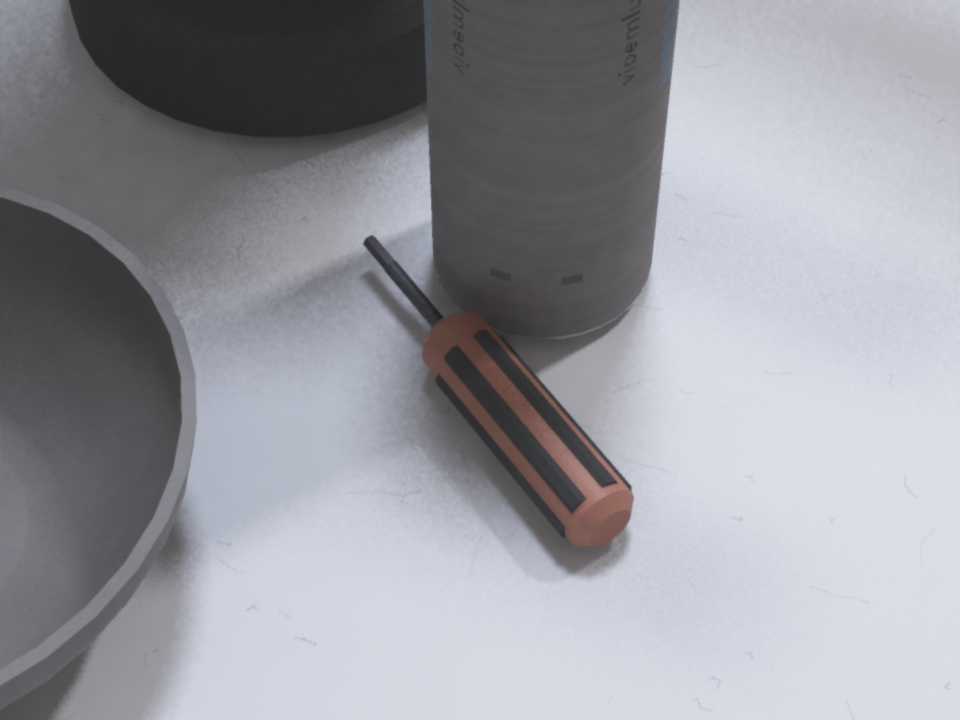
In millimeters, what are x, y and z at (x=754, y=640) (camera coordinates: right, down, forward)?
(58, 59, 401)

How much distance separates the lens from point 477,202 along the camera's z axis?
16.28 inches

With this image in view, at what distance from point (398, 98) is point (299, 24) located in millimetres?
34

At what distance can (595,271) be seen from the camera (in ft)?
1.405

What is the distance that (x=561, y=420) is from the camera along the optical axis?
1.359 feet

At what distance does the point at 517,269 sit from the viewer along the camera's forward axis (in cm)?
42.5

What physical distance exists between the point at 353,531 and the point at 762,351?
107 millimetres

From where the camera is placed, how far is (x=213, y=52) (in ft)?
1.521

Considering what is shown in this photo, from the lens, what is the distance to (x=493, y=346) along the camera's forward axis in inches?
16.77

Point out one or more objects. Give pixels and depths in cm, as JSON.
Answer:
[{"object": "screwdriver", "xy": [519, 420], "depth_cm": 41.5}]

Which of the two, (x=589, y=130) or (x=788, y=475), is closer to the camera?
(x=589, y=130)

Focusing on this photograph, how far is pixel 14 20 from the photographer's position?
51.6 centimetres

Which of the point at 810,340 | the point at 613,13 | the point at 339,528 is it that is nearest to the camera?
the point at 613,13

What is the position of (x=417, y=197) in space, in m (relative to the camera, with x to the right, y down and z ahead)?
(-0.016, -0.041, 0.477)

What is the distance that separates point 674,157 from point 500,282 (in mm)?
78

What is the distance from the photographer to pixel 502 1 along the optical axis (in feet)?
1.192

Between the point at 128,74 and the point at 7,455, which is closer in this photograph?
the point at 7,455

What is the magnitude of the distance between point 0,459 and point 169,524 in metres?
0.071
